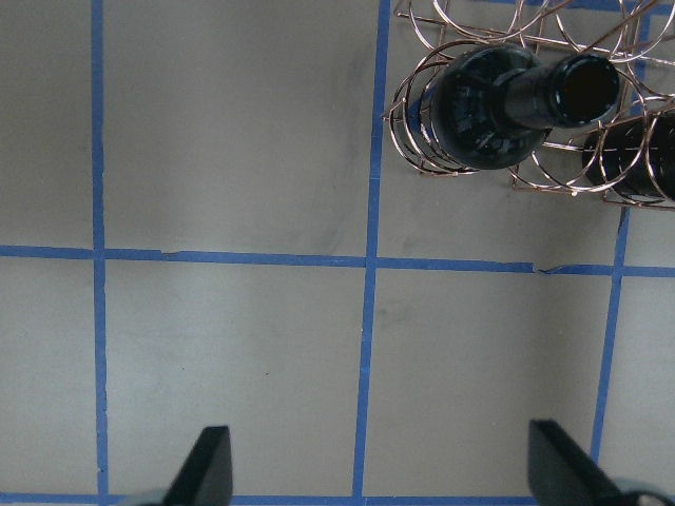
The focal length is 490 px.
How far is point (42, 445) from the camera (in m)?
0.454
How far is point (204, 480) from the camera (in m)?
0.116
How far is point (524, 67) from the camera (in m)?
0.261
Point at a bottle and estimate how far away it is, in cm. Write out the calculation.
Position in the image: (496, 104)
Opposite edges: (488, 46), (542, 142)
Span in pixels = sqrt((542 - 488)**2 + (142 - 46)**2) = 110 px
Actual span ~ 6.1 cm
Distance from the camera = focal length * actual span / span in pixels = 490 * 6.1 / 110 = 27.2 cm
